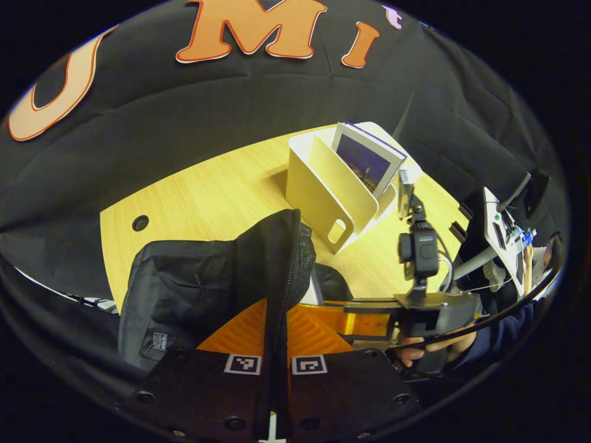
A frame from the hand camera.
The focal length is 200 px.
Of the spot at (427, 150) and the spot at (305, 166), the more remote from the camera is the spot at (427, 150).
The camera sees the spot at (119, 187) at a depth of 16 in.
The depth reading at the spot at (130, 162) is 14 in.
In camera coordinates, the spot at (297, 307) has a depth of 5 in.
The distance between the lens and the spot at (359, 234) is 19 in.
